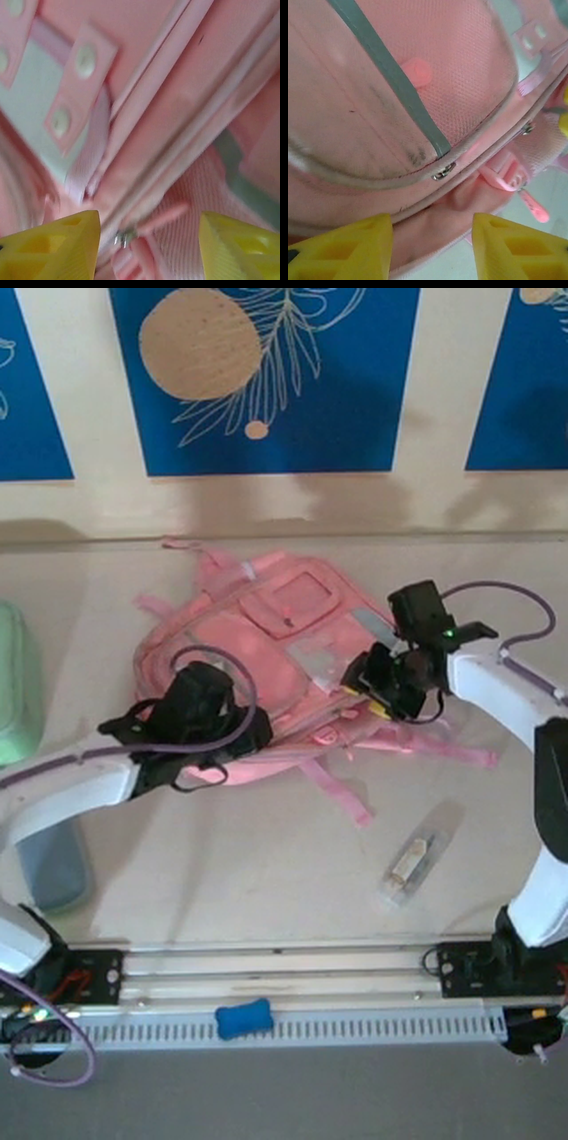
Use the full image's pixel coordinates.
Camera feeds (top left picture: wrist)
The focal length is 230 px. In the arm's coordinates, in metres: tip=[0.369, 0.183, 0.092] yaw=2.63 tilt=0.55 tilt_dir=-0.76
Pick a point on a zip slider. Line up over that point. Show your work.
Zip slider: at (121, 238)
Where the gripper would land: (173, 195)
Offset right in the picture: about -0.025 m
Offset up in the picture: about -0.029 m
Picture right, in the arm's axes = (cos(yaw), sin(yaw)) = (cos(2.63), sin(2.63)) = (-0.872, 0.490)
Picture up, in the arm's axes = (-sin(yaw), cos(yaw)) = (-0.490, -0.872)
Move = offset right * picture right + offset up * picture up = -0.025 * (-0.872, 0.490) + (-0.029) * (-0.490, -0.872) = (0.036, 0.013) m
Goal = tip + move = (0.369, 0.183) + (0.036, 0.013) = (0.405, 0.196) m
Distance to move = sqrt(0.036^2 + 0.013^2) = 0.038 m
Lined up before moving (within 0.02 m)? 0.038 >= 0.02, so no
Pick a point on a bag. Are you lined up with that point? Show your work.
Bag: at (165, 70)
Where the gripper would land: (173, 195)
Offset right in the picture: about -0.001 m
Offset up in the picture: about 0.059 m
Picture right, in the arm's axes = (cos(yaw), sin(yaw)) = (cos(2.63), sin(2.63)) = (-0.872, 0.490)
Picture up, in the arm's axes = (-sin(yaw), cos(yaw)) = (-0.490, -0.872)
Move = offset right * picture right + offset up * picture up = -0.001 * (-0.872, 0.490) + 0.059 * (-0.490, -0.872) = (-0.028, -0.052) m
Goal = tip + move = (0.369, 0.183) + (-0.028, -0.052) = (0.341, 0.131) m
Distance to move = sqrt((-0.028)^2 + (-0.052)^2) = 0.059 m
Lined up (within 0.02 m)? 0.059 >= 0.02, so no
